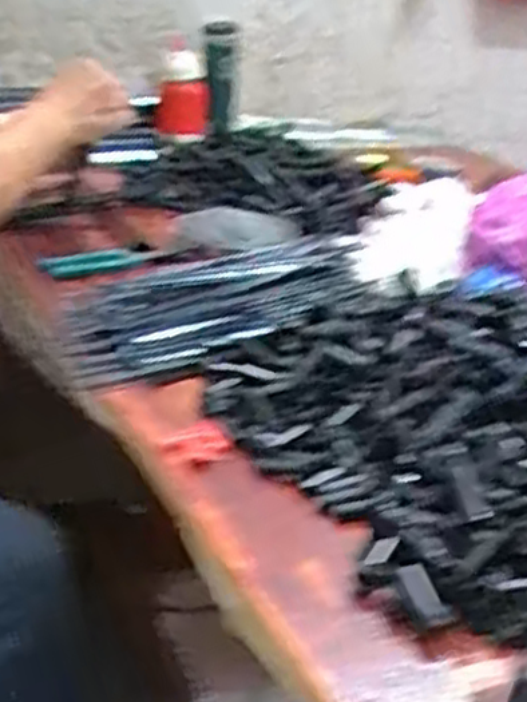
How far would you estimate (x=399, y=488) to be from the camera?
0.62m

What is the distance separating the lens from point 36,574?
0.99 meters

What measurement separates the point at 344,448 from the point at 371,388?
0.06 meters

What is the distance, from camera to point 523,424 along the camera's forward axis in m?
0.64

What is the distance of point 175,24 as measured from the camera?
1.72 m

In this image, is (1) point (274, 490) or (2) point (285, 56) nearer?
(1) point (274, 490)

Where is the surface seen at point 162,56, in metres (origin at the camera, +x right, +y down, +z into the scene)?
(-0.172, -0.503, 1.652)

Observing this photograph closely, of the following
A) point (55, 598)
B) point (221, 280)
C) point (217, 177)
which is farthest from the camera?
point (217, 177)

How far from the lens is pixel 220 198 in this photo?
124.0cm

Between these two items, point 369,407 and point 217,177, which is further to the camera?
point 217,177

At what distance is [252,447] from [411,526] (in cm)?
15.0

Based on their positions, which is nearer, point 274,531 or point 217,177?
point 274,531

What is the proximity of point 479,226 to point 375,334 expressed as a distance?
0.795 feet

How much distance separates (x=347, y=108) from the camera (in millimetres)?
1915

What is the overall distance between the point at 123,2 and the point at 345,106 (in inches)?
18.62

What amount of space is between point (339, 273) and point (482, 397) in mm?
317

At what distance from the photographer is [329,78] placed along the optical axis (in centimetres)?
185.8

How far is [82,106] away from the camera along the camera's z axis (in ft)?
3.35

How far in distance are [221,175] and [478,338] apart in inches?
23.42

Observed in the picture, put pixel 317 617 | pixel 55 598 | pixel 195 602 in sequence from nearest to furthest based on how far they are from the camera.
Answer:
pixel 317 617 → pixel 55 598 → pixel 195 602

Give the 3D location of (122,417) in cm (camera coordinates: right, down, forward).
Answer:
(-10.6, 5.1, 73.4)

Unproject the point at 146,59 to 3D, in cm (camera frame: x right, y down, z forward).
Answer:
(-20.1, -50.2, 166.6)

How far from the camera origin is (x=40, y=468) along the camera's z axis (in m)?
1.95
